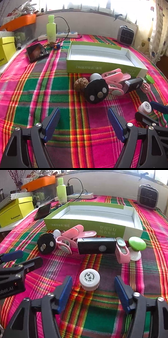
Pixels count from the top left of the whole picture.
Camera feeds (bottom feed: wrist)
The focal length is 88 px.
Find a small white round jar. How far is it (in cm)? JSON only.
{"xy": [89, 281], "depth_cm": 10.6}
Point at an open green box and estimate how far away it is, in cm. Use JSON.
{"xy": [97, 217], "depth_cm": 25.3}
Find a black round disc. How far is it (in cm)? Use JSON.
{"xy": [46, 245], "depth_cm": 15.3}
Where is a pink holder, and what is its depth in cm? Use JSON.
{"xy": [122, 252], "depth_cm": 13.5}
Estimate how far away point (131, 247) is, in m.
0.136
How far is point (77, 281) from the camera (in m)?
0.125
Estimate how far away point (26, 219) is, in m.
0.321
